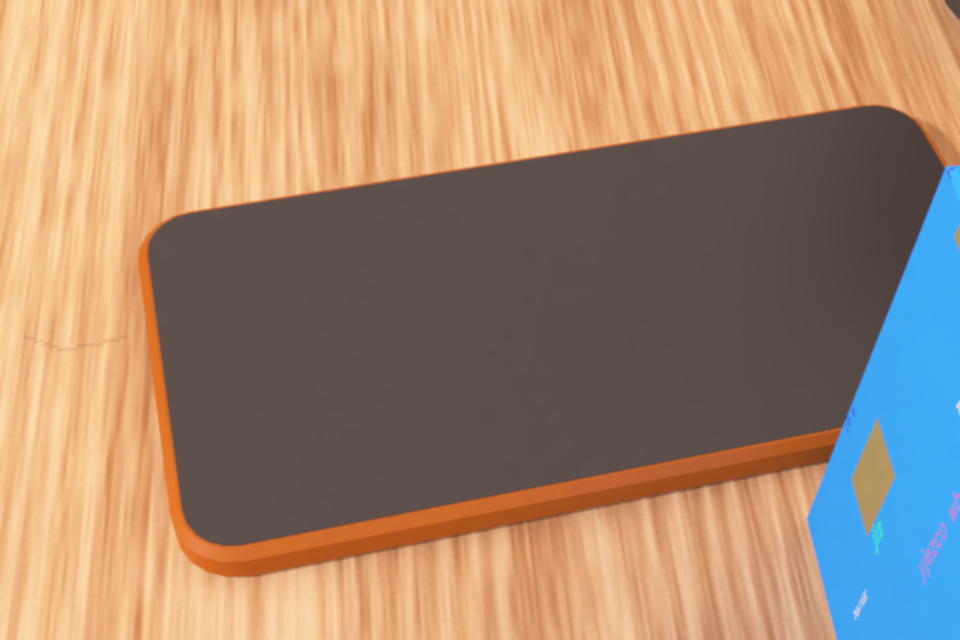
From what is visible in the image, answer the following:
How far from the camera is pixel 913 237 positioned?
272 millimetres

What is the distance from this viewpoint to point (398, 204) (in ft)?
0.899

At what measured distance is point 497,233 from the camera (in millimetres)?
270

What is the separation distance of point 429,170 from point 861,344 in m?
0.091

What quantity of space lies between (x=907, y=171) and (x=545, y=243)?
0.241ft

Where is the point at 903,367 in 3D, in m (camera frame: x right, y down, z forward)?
(0.056, 0.006, 0.194)

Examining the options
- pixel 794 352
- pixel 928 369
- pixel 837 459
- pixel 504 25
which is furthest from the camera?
pixel 504 25

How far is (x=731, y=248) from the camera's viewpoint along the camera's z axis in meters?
0.269

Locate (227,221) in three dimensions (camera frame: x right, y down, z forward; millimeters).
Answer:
(-47, -18, 270)

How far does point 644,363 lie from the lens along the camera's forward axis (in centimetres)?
25.3

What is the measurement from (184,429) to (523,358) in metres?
0.059

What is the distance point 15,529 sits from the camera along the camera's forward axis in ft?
0.784

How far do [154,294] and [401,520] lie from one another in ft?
0.210

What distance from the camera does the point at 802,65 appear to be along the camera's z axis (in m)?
0.312

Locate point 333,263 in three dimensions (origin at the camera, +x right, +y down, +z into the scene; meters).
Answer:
(-0.027, -0.010, 0.265)

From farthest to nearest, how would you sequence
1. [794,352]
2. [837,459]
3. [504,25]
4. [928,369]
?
[504,25] → [794,352] → [837,459] → [928,369]

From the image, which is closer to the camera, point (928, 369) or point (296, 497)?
point (928, 369)

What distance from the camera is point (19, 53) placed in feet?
1.014

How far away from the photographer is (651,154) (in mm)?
284

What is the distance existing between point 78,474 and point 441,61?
4.71 inches

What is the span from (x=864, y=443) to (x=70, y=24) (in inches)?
7.69

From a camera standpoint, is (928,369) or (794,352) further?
(794,352)
